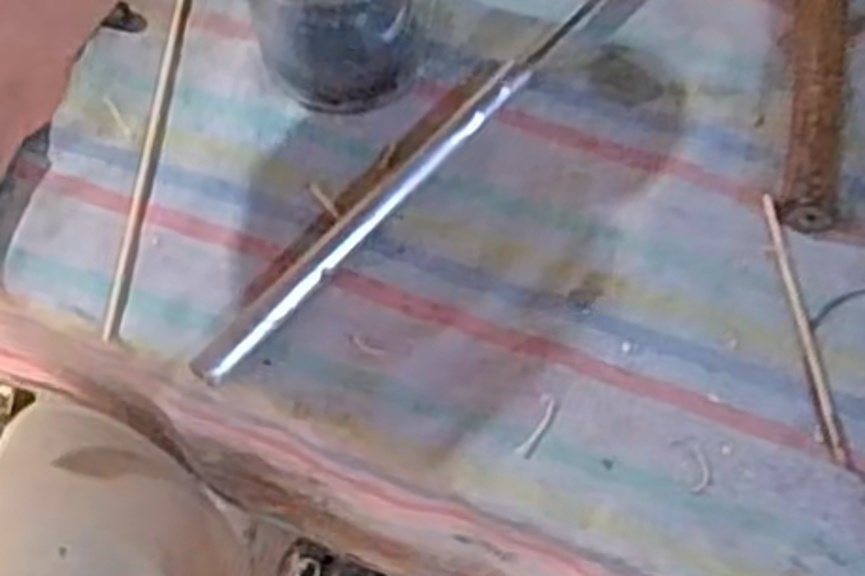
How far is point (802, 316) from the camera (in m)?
0.41
